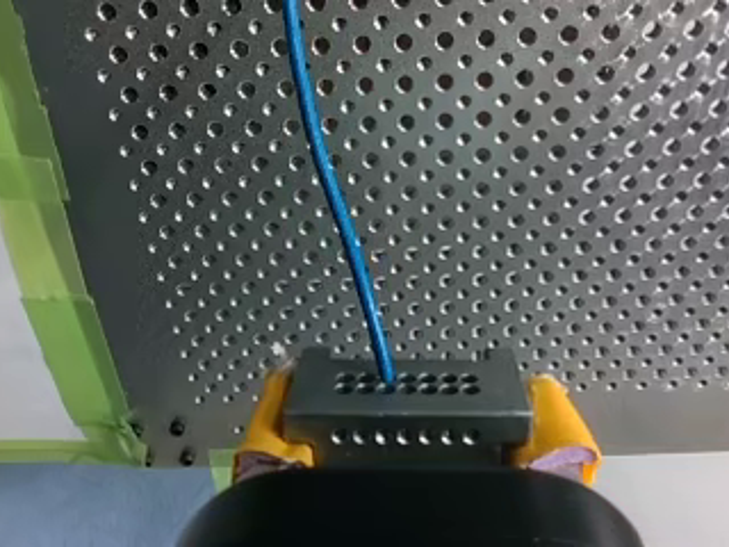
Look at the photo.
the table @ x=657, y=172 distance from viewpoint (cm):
36.8
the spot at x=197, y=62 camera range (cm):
34.9
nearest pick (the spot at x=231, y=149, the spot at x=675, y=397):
spot at x=231, y=149
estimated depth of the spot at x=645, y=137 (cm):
35.8
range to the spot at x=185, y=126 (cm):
36.8
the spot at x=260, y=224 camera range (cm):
39.7
